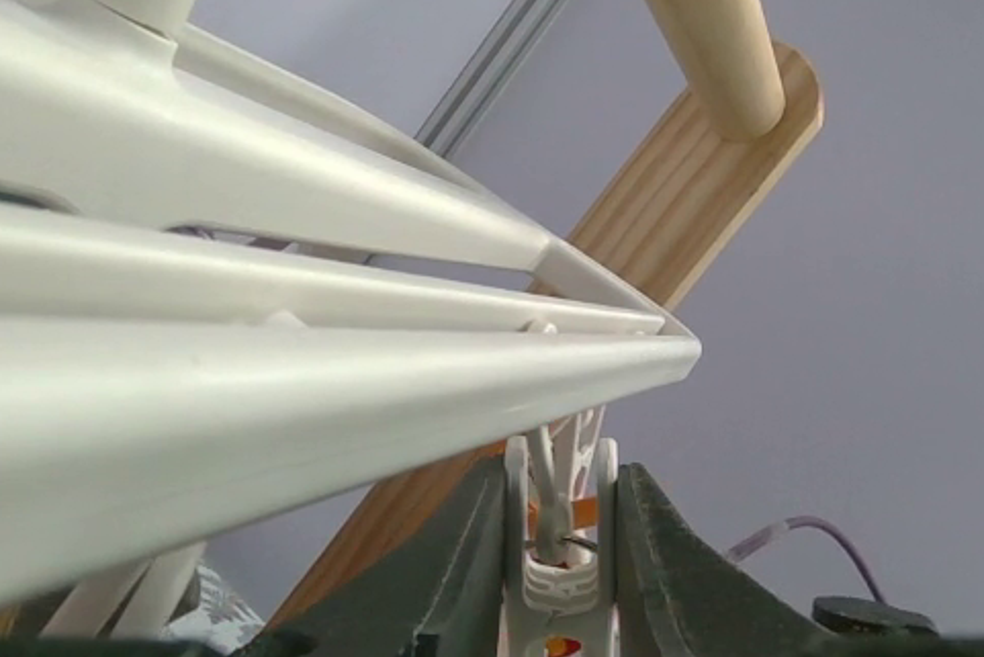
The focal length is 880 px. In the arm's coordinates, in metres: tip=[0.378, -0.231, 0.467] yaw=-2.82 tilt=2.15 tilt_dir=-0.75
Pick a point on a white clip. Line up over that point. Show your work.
White clip: pixel (555, 598)
Spot straight below the gripper: (562, 474)
Offset right in the picture ~ 0.008 m
Offset up in the picture ~ -0.018 m
Picture right, in the arm's axes = (cos(yaw), sin(yaw)) = (cos(-2.82), sin(-2.82)) = (-0.949, -0.316)
Picture up, in the arm's axes = (-sin(yaw), cos(yaw)) = (0.316, -0.949)
Move = offset right * picture right + offset up * picture up = 0.008 * (-0.949, -0.316) + (-0.018) * (0.316, -0.949) = (-0.013, 0.015) m
Target = tip + move = (0.378, -0.231) + (-0.013, 0.015) = (0.365, -0.216) m
Length of the move = sqrt((-0.013)**2 + 0.015**2) = 0.01985 m
Lined up to begin with (within 0.02 m)? 0.01985 < 0.02, so yes
